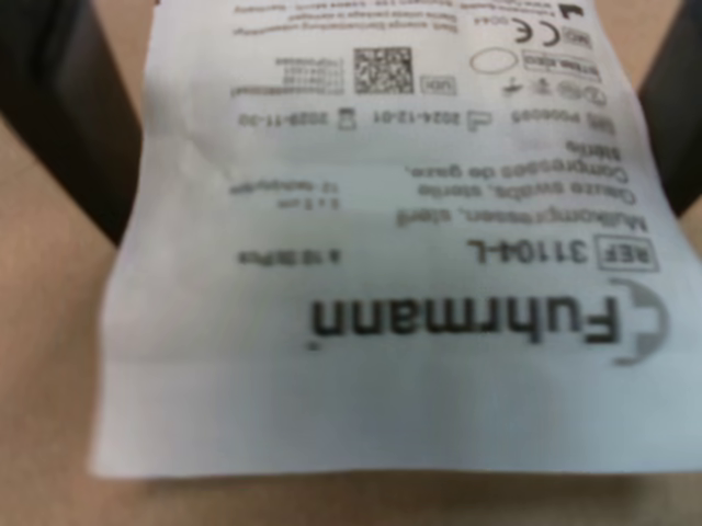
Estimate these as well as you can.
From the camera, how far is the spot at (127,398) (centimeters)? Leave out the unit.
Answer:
8.4
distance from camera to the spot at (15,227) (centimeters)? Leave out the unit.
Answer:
12.1
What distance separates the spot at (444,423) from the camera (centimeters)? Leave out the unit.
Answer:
8.2
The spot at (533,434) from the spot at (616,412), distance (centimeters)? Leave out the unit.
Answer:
1.1
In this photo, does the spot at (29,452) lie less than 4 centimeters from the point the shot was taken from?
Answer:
nope
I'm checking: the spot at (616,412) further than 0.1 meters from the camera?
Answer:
nope
